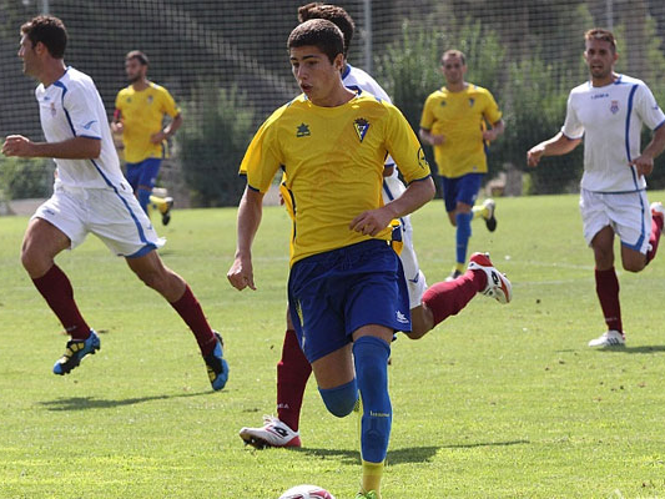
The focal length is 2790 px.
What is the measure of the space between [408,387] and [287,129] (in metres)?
5.31

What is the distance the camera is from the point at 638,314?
22363 millimetres

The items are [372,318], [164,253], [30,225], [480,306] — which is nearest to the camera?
[372,318]

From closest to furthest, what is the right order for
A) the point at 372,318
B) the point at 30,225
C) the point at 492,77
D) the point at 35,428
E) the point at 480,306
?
1. the point at 372,318
2. the point at 35,428
3. the point at 30,225
4. the point at 480,306
5. the point at 492,77

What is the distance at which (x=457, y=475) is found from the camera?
11.1 m

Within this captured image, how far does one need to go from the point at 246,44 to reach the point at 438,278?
41.9 meters

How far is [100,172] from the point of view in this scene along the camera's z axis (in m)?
17.7

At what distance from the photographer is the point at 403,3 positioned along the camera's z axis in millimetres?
75003

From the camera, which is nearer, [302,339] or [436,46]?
[302,339]

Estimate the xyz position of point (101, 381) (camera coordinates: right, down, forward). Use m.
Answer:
(-1.44, 0.82, 17.44)

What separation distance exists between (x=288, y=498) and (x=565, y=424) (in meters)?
3.76

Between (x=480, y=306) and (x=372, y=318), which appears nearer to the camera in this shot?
(x=372, y=318)

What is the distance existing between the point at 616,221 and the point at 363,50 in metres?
44.4

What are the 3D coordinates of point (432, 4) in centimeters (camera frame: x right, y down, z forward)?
(276, -678, 7719)

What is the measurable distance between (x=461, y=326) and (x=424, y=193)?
433 inches

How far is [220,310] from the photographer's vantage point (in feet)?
82.0

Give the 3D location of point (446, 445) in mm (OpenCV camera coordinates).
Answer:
(506, 876, 12446)

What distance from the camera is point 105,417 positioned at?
14693mm

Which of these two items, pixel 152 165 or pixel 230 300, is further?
pixel 152 165

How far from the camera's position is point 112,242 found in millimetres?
17576

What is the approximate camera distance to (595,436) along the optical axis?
1255 centimetres

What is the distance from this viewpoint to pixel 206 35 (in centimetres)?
6956

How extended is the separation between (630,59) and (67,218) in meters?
52.1
